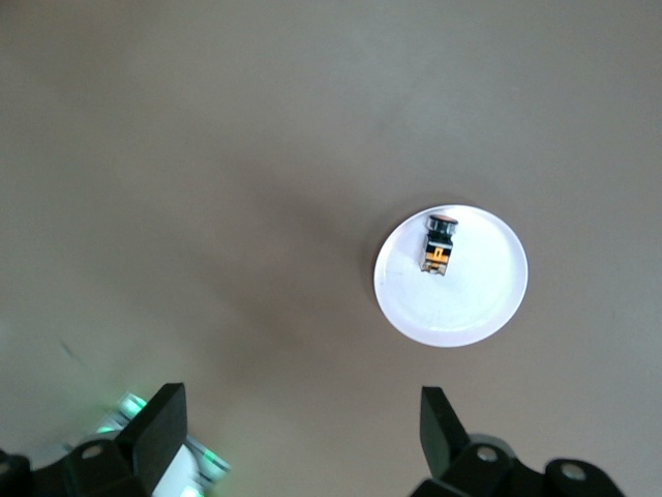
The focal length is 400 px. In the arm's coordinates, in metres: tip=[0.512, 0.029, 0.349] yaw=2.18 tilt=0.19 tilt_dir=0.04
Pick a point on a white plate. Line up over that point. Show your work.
White plate: pixel (453, 310)
Going straight down, the gripper lands at: (351, 220)
Error right in the picture ≈ 0.135 m
Error up in the picture ≈ -0.117 m
Picture right, in the arm's axes = (cos(yaw), sin(yaw)) = (cos(2.18), sin(2.18)) = (-0.572, 0.820)
Picture up, in the arm's axes = (-sin(yaw), cos(yaw)) = (-0.820, -0.572)
Move = error right * picture right + error up * picture up = 0.135 * (-0.572, 0.820) + (-0.117) * (-0.820, -0.572) = (0.019, 0.178) m
New position = tip + move = (0.512, 0.029) + (0.019, 0.178) = (0.531, 0.207) m
Distance to move = sqrt(0.019^2 + 0.178^2) = 0.179 m
Lined up already (within 0.02 m)? 0.179 >= 0.02, so no
